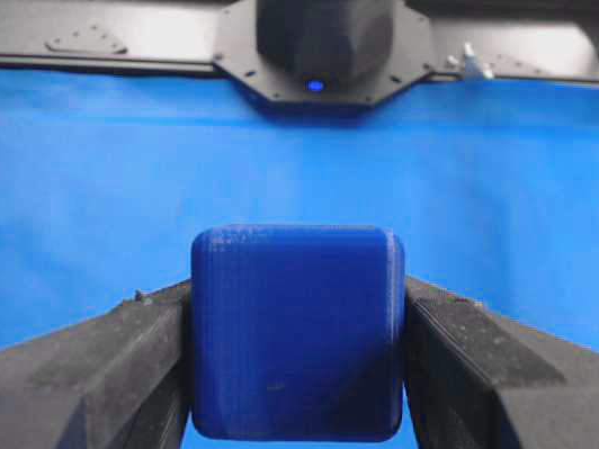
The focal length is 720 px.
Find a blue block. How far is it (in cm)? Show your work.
Pixel: (297, 332)
Endpoints: (298, 226), (298, 440)
Apparent size = 440 - 226 = 214 px
True size ≈ 4.2 cm
Distance = focal length * true size / apparent size = 720 * 4.2 / 214 = 14.1 cm
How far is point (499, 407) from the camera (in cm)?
9.5
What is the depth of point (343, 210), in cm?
54.9
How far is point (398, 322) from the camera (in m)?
0.140
